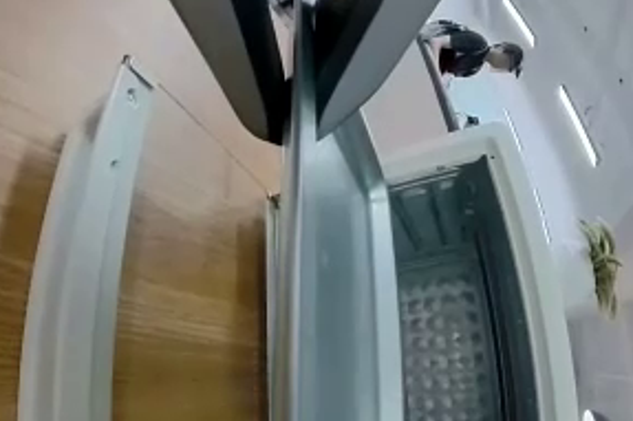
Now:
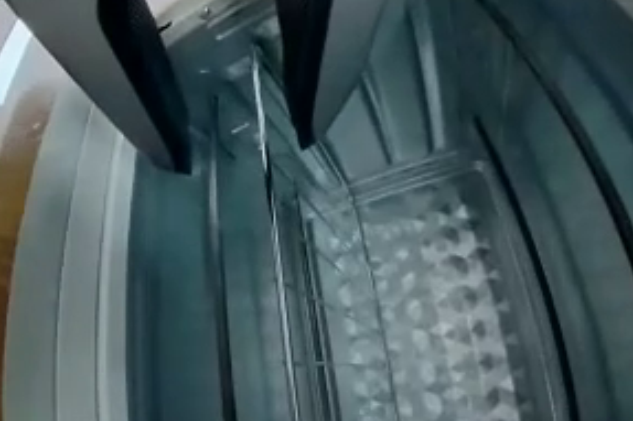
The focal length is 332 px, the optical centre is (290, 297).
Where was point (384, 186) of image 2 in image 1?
[414, 260]
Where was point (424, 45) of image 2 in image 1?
[442, 208]
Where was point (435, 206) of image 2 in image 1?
[443, 278]
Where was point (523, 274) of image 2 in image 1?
[491, 330]
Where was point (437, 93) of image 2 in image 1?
[449, 224]
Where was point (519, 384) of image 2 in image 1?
[481, 395]
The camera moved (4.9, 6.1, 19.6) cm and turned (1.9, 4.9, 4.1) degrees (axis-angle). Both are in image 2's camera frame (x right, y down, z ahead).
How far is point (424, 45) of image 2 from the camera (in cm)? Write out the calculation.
In image 1: (442, 208)
Lens distortion: too large to triangulate
Estimated depth ≈ 17.5 cm
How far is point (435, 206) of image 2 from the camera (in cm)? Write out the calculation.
In image 1: (443, 278)
Lens distortion: too large to triangulate
Estimated depth ≈ 30.1 cm
